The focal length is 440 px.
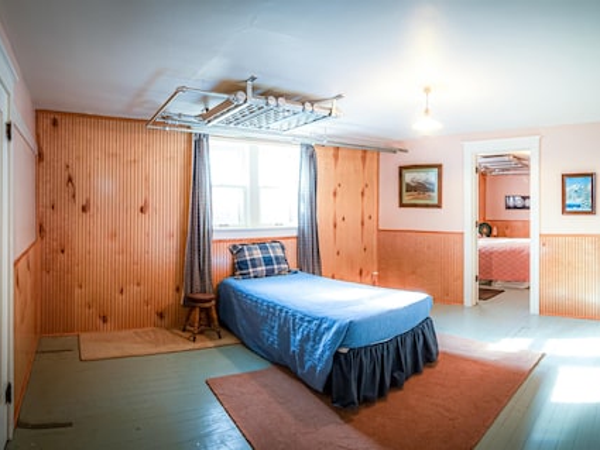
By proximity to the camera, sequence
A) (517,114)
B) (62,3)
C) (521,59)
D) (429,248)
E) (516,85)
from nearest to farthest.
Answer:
(62,3) → (521,59) → (516,85) → (517,114) → (429,248)

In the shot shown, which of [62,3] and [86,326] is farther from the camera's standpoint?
[86,326]

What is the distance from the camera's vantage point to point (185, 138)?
5459 mm

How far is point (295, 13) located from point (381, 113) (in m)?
2.54

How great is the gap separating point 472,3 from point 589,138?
3900 mm

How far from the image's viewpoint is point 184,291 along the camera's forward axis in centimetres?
534

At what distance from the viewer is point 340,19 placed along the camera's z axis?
250cm

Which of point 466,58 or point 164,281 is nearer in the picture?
point 466,58

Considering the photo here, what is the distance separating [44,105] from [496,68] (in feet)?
13.9

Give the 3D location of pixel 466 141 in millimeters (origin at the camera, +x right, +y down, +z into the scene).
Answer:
(2387, -1192, 6004)

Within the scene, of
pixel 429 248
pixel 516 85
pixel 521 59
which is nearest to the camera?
pixel 521 59

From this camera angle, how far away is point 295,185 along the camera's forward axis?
244 inches

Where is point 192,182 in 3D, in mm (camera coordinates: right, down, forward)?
(-1220, -493, 5321)

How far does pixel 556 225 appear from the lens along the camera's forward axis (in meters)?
5.32

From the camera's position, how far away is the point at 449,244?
6263 mm

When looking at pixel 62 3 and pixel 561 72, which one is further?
pixel 561 72

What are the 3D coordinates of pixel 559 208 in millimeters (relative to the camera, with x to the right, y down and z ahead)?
(3368, -219, 5286)

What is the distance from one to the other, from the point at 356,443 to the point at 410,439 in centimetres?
32

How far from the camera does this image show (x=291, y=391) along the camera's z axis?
3.37 metres

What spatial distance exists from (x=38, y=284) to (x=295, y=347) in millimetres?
2818

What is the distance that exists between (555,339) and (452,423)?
2.41 metres

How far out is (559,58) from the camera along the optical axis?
2931 mm

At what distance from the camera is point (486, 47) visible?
2.78 metres
